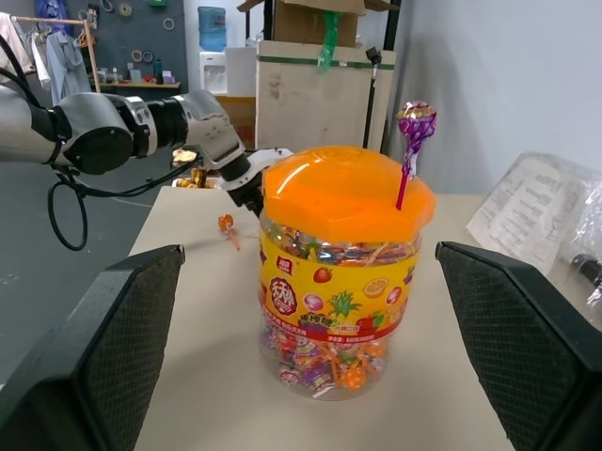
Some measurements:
Prompt: Camera-to-pixel (286, 29) range? Answer in millimeters.
Response: 1025

Prompt: Judge whether pixel (584, 196) lies more than 800 mm away from the camera.
Response: No.

Prompt: Is the distance from the camera to pixel (258, 360) smaller than the distance from the camera to pixel (362, 54)?
Response: Yes.

Prompt: Which one's nearer, pixel (482, 131) or pixel (23, 429)?
Response: pixel (23, 429)

Prompt: I'd like the distance from the camera to pixel (512, 421). Answer in millimeters.
Response: 69

Prompt: Estimate, in the real 3D scene, the distance from pixel (362, 54) to pixel (286, 29). Answer in millimeters.
Response: 223

